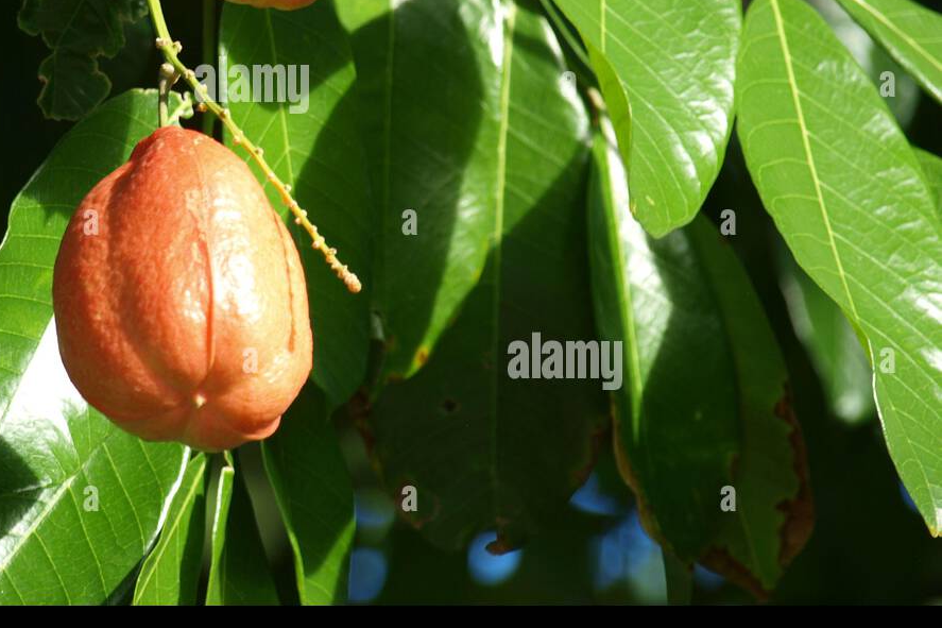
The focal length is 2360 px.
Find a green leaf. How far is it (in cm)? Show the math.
Position in the image: (515, 295)
Endpoints: (466, 544), (545, 17)
Apparent size = sqrt((545 - 466)**2 + (544 - 17)**2) = 533 px
True size ~ 15.3 cm
Depth = focal length * true size / apparent size = 2360 * 15.3 / 533 = 67.7 cm
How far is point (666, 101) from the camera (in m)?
0.570
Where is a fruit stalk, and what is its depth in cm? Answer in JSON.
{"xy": [241, 139], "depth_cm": 54.7}
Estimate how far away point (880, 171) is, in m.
0.608
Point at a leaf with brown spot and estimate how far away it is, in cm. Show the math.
Position in the image: (692, 399)
Endpoints: (605, 138), (767, 594)
Apparent size = sqrt((767 - 605)**2 + (594 - 138)**2) = 484 px
True size ~ 13.7 cm
Depth = focal length * true size / apparent size = 2360 * 13.7 / 484 = 66.8 cm
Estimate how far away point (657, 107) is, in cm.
56.6
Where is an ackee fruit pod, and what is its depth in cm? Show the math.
Position in the image: (182, 298)
Endpoints: (151, 135), (215, 450)
Apparent size = sqrt((215 - 151)**2 + (450 - 135)**2) = 321 px
True size ~ 7.2 cm
Depth = focal length * true size / apparent size = 2360 * 7.2 / 321 = 52.9 cm
